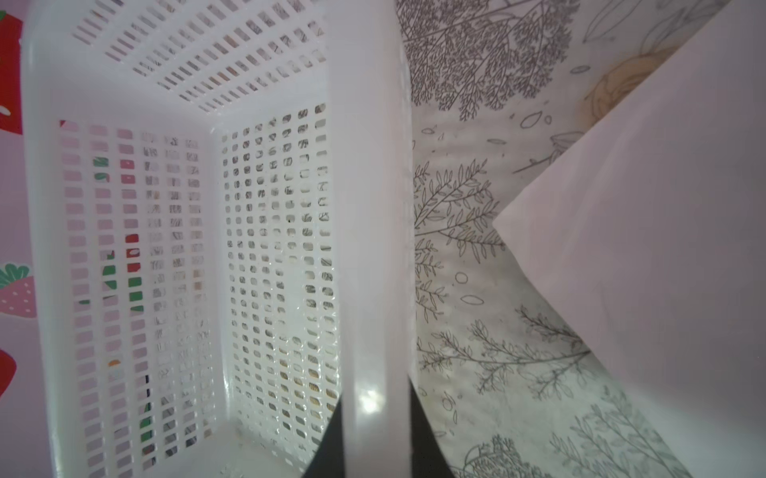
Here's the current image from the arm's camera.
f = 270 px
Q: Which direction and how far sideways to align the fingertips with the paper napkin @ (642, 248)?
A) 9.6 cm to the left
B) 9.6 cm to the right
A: B
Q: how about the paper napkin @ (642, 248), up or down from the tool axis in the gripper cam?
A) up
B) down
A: A
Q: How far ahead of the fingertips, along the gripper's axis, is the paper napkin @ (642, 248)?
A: 2.1 cm
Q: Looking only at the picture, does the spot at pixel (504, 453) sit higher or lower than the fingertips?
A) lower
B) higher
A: A
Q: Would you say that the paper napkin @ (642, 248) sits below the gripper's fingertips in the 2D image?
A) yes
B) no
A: B
